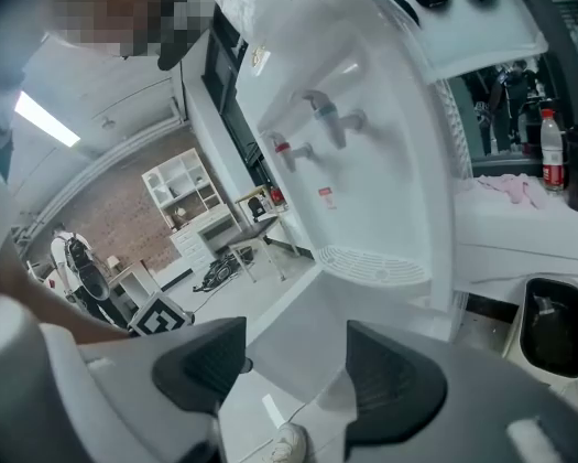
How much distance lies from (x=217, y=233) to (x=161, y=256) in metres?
1.174

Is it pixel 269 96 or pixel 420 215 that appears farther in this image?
pixel 269 96

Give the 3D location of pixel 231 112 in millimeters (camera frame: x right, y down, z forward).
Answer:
(-700, -1438, 1772)

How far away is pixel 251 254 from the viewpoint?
2.108 meters

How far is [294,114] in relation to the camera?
216 mm

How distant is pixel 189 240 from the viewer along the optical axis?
236.1 cm

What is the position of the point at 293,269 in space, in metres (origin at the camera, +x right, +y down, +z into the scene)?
(0.034, 0.300, 1.299)

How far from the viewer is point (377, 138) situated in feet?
0.535

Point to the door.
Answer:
(304,337)

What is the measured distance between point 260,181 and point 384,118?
2.254 meters

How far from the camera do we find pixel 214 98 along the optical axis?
191.5cm

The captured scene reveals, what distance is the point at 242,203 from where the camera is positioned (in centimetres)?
230.8

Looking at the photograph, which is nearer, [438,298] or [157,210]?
[438,298]

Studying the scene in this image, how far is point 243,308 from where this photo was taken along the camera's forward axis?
1118 millimetres

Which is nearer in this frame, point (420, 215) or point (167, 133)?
point (420, 215)

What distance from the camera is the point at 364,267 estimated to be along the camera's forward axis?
25.1 centimetres

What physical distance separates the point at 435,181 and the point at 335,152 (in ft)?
0.478

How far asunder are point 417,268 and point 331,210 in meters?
0.173
